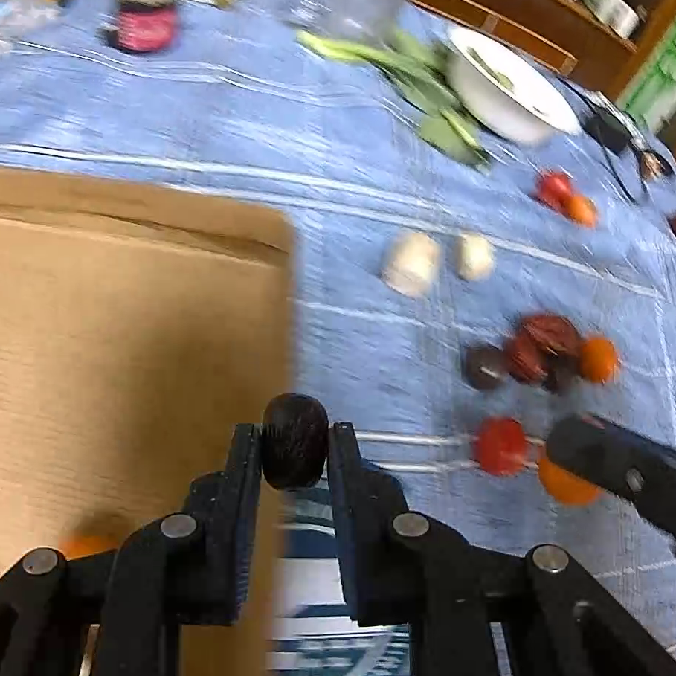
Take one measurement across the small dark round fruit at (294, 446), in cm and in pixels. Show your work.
Actual size ≈ 2.6 cm
Opposite edges: (294, 393), (294, 488)
Size in pixels = 488 - 393 = 95 px
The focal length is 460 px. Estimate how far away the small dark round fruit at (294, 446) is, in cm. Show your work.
Distance = focal length · actual size / size in pixels = 460 · 2.6 / 95 = 12.6 cm
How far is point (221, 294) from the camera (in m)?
0.234
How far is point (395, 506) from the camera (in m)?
0.085
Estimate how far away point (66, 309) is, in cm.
20.8
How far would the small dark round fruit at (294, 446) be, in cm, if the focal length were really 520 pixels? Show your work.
Distance = focal length · actual size / size in pixels = 520 · 2.6 / 95 = 14.2 cm
